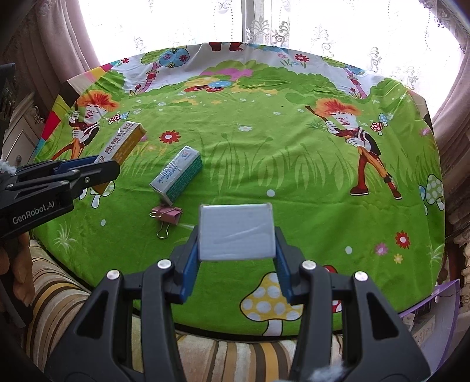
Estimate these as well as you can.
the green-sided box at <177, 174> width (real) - 4 cm
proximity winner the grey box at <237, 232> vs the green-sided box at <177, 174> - The grey box
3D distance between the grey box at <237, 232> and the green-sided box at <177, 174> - 13 cm
